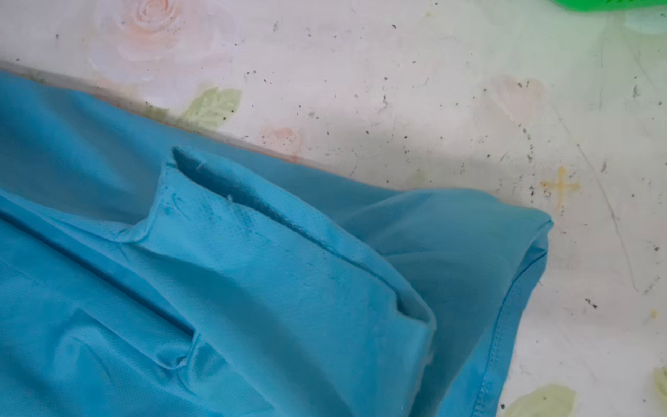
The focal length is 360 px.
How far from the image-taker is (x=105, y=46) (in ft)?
1.058

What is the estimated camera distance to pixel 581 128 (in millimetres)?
225

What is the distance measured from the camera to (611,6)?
226 mm

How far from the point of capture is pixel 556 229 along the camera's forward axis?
21.5 cm

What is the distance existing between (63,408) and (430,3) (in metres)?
0.364

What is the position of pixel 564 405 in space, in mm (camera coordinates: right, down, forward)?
(146, 116, 192)

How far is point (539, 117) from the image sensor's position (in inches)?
9.19

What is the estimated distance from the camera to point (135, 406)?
0.248m

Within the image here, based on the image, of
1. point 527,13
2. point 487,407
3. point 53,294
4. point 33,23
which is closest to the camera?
point 487,407

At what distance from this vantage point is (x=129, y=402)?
249 mm

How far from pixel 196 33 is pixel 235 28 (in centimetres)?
3.1

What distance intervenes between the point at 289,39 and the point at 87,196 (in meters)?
0.174

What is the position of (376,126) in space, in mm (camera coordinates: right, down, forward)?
(32, -54, 259)

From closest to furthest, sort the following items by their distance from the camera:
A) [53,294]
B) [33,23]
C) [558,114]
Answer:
1. [558,114]
2. [53,294]
3. [33,23]

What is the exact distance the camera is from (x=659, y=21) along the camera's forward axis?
0.747ft

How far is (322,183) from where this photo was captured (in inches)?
10.02

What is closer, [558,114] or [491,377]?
[491,377]

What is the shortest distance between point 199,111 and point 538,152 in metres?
0.247

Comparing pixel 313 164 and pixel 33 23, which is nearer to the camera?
pixel 313 164

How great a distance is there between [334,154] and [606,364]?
0.732 feet

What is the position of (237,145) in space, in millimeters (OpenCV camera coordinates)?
(-67, -41, 280)

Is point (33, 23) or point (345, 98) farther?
point (33, 23)
